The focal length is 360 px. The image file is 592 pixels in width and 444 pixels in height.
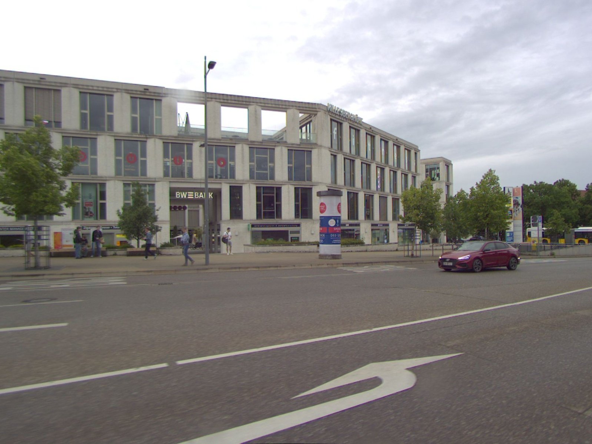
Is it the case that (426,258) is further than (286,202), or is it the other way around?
(286,202)

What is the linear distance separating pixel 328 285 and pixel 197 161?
92.2ft

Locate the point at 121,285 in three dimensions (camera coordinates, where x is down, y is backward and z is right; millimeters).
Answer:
(1967, -11693, -5621)

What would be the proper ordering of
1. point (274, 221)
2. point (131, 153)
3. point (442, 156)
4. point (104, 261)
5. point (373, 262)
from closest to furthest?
point (104, 261) → point (373, 262) → point (131, 153) → point (274, 221) → point (442, 156)

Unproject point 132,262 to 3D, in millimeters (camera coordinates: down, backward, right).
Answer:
(1879, -17702, -7991)

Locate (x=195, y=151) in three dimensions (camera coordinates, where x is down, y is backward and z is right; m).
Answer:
(-6.65, -36.00, -9.95)

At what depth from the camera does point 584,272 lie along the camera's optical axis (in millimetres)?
14091

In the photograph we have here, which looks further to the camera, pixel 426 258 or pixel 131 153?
pixel 131 153

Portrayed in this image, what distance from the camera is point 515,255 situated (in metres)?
18.4

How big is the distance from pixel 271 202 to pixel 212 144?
1121cm

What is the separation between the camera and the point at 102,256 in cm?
2018

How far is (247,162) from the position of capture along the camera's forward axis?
37.8 metres

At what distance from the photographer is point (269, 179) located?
38412 mm

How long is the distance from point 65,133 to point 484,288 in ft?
117

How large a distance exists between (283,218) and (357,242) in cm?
1026

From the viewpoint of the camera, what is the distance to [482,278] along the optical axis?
12215 millimetres

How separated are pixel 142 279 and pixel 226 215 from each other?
77.8ft

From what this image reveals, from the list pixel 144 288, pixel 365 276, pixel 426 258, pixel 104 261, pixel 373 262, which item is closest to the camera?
pixel 144 288

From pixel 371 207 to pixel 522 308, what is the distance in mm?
43708

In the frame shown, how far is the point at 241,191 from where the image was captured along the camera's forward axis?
37.5 meters

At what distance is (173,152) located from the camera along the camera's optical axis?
35516mm

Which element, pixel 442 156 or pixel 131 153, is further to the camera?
pixel 442 156

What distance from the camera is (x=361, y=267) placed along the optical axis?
18.2 m
